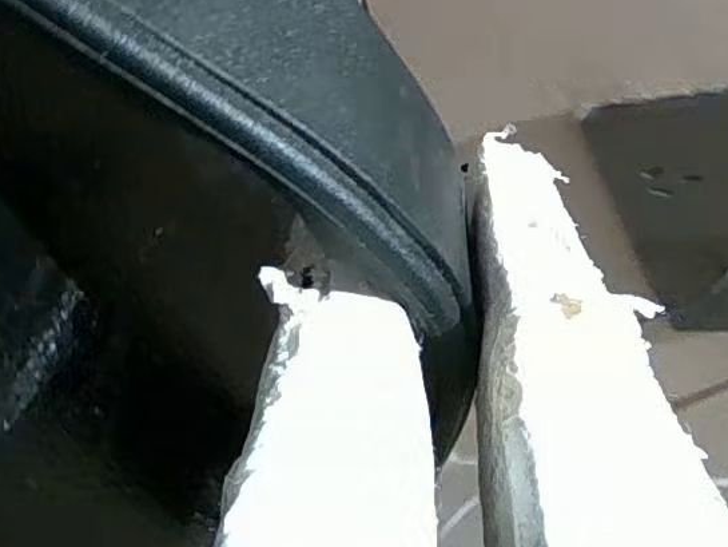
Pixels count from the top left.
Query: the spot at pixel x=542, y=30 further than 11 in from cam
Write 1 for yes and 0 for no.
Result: 1
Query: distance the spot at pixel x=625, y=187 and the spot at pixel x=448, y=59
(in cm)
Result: 10.8 cm or so.
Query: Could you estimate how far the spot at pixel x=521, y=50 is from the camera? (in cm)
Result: It's 36.1 cm away.
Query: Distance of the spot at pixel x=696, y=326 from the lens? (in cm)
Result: Close to 49.1 cm.
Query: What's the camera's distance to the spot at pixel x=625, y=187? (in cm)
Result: I'd say 40.8 cm.
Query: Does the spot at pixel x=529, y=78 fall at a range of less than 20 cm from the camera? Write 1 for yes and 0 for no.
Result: 0
